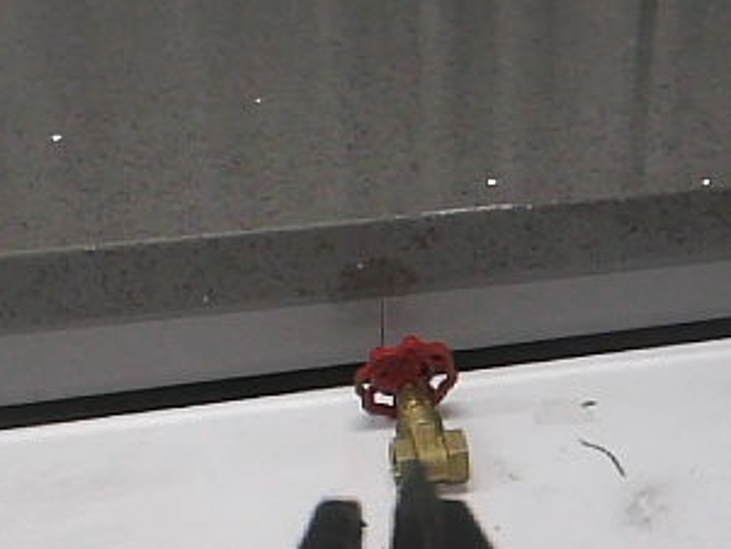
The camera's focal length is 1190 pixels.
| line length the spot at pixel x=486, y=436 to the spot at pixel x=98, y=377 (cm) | 20.0 |
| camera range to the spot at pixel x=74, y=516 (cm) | 54.2 |
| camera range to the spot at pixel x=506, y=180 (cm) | 62.4 |
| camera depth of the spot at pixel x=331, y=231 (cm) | 58.8 |
